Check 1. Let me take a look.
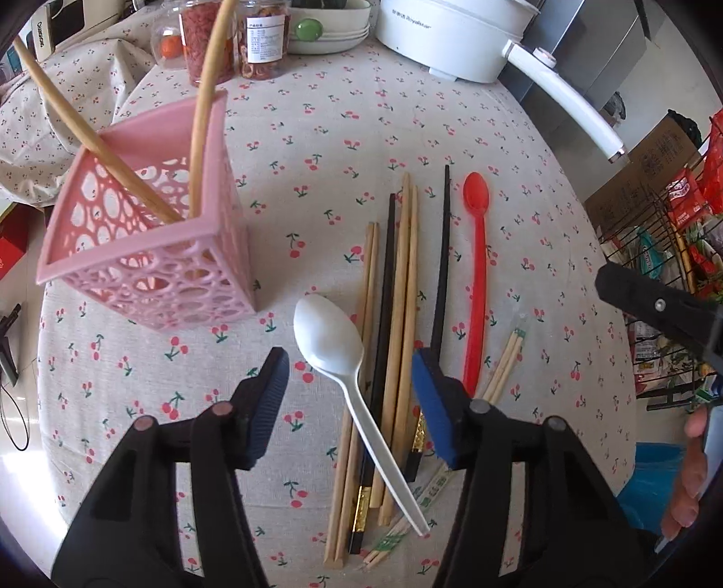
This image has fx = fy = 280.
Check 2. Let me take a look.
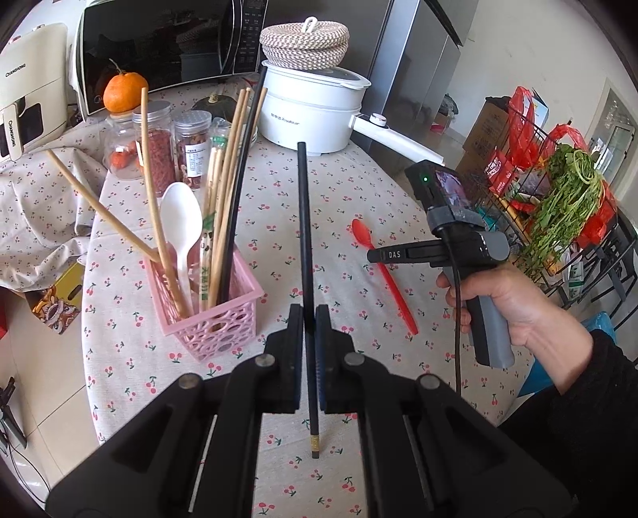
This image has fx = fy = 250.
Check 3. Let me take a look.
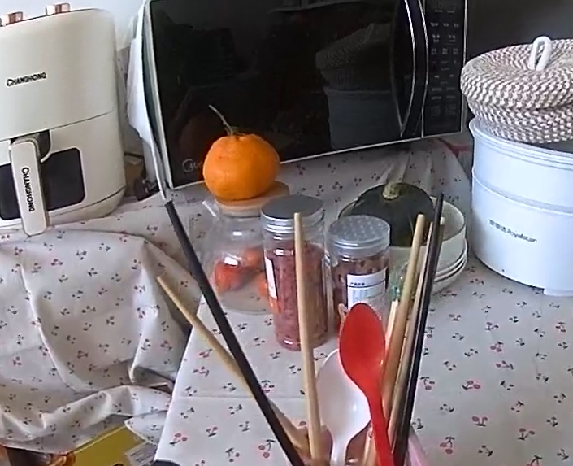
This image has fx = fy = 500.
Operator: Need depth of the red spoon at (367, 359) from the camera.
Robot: about 256 millimetres
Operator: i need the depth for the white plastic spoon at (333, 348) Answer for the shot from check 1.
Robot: about 141 millimetres
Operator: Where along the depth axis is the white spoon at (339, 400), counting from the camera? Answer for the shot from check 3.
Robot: about 271 millimetres
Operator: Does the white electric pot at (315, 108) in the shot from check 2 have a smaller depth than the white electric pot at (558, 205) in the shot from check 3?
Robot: yes
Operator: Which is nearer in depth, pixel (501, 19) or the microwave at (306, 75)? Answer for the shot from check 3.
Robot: the microwave at (306, 75)
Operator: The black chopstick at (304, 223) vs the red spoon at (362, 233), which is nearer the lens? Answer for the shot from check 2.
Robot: the black chopstick
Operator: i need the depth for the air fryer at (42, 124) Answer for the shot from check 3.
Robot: about 580 millimetres
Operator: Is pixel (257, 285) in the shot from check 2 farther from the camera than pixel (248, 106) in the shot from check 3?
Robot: no
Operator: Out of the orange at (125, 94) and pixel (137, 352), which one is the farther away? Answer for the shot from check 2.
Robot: the orange at (125, 94)
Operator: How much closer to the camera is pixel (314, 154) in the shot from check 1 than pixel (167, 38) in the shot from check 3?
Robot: 340 millimetres
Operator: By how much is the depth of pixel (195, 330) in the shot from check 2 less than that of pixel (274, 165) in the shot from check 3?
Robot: 380 millimetres
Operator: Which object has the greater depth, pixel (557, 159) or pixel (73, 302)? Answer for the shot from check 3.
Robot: pixel (73, 302)
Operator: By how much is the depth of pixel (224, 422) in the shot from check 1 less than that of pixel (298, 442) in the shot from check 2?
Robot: 109 millimetres
